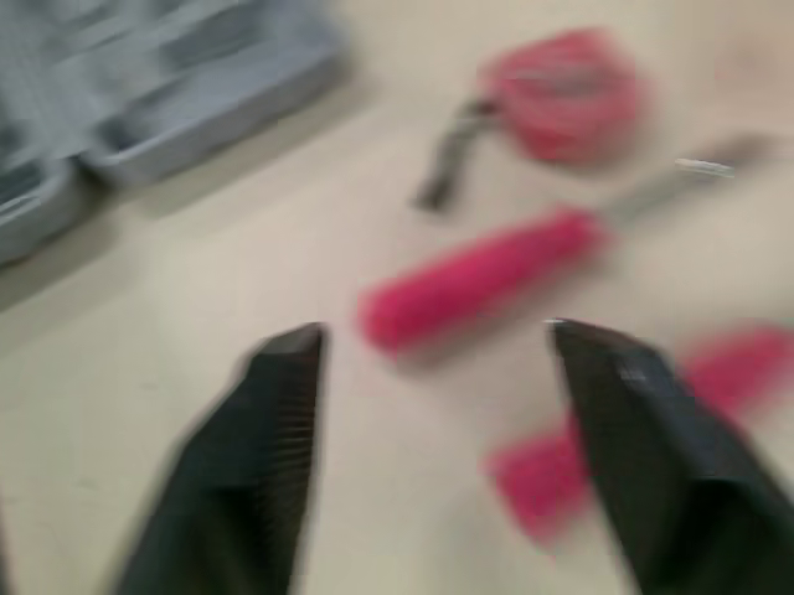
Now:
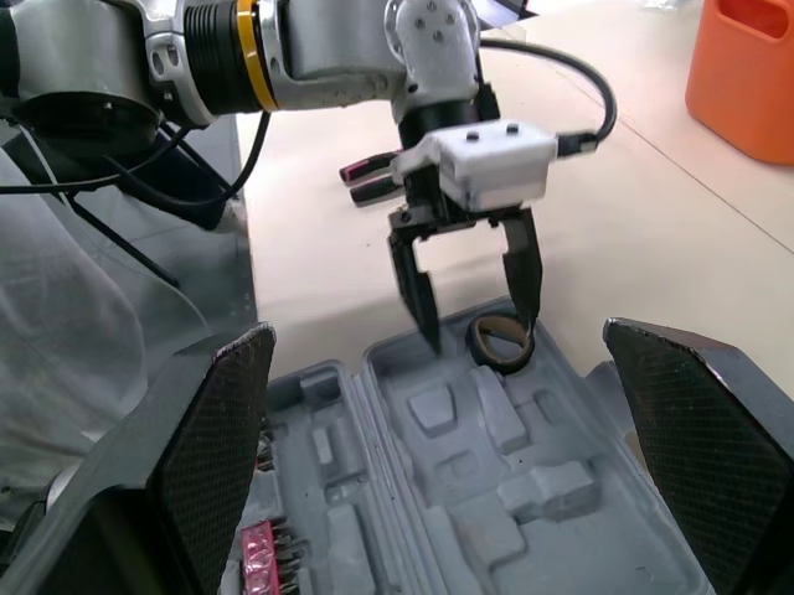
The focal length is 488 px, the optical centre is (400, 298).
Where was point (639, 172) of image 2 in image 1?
out of view
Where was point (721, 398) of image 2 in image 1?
on the gripper
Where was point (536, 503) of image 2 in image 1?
[185, 35]
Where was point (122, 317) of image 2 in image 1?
out of view
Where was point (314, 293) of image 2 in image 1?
out of view
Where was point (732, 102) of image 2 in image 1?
out of view
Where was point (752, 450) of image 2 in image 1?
on the gripper
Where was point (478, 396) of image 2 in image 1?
out of view
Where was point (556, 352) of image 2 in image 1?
out of view
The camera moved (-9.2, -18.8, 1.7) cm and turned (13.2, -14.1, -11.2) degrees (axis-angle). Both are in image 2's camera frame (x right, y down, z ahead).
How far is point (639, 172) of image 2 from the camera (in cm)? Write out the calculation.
In image 1: out of view, so can't triangulate
Depth ~ 43.3 cm
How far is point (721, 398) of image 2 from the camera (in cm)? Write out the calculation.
In image 1: it moves with the camera, so can't triangulate
Depth ~ 6.7 cm
